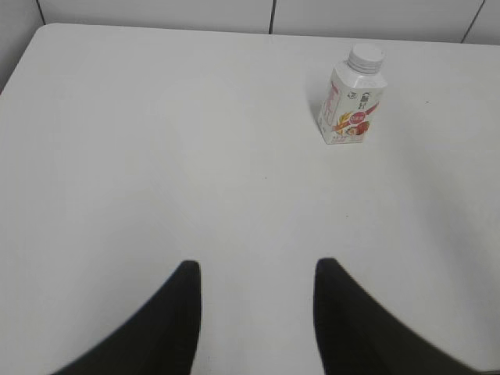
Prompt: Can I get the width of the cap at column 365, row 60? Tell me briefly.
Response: Something like 36 mm.

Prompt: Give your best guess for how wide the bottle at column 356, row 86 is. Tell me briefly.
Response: About 61 mm.

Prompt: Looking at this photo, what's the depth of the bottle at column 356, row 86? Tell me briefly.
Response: Approximately 430 mm.

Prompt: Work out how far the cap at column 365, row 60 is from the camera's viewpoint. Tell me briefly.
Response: Approximately 415 mm.

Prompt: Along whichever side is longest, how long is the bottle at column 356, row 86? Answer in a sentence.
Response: It's 127 mm long.

